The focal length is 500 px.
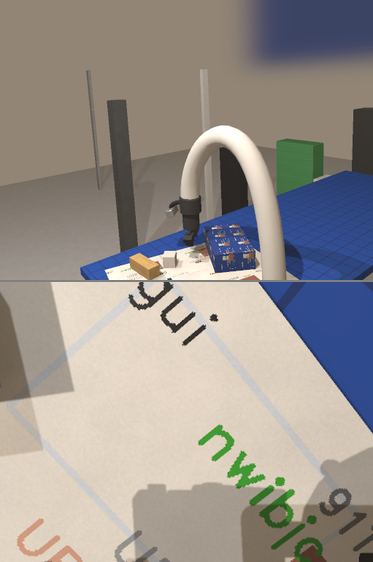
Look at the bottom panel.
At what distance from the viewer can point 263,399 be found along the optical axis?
0.14m

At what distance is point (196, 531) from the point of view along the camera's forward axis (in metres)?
0.15

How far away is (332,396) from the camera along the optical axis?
13.6 cm

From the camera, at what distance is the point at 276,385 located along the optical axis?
0.446ft

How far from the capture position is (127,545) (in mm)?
147

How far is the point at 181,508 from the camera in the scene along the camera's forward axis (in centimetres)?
14.4

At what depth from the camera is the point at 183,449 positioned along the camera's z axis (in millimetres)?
140

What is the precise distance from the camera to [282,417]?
5.43 inches

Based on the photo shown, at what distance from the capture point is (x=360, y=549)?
14.6cm
